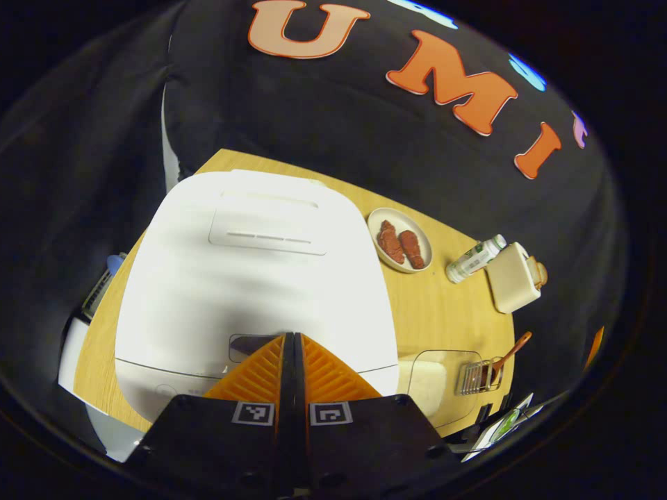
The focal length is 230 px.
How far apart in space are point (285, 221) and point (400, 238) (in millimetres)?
415

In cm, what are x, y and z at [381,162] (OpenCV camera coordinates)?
(14.9, -28.6, 59.8)

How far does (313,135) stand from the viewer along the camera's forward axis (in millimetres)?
525

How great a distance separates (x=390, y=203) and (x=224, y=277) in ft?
2.083

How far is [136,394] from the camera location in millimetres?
73

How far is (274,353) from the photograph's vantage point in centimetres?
11.7

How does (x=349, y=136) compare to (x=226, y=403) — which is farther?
(x=349, y=136)

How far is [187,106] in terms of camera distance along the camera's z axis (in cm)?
50.5

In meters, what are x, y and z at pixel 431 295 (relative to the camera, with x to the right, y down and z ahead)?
(0.247, 0.123, 0.502)

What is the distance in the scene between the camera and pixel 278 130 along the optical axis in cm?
51.6

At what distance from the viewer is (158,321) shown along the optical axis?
0.372 ft

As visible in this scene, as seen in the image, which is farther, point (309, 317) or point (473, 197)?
point (473, 197)

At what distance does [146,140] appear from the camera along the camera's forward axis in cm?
51.1

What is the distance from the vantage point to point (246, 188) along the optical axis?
224 millimetres

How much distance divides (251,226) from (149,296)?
11.6 centimetres

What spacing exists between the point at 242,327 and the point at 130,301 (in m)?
0.092

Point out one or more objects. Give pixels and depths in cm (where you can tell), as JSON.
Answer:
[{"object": "wooden table", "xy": [444, 312], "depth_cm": 48.7}, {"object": "toaster", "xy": [513, 278]}, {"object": "dark button", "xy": [249, 346], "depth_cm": 13.3}, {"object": "wooden spoon", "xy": [515, 348]}, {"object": "bottle", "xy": [475, 258], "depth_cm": 48.4}]

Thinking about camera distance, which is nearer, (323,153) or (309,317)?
(309,317)
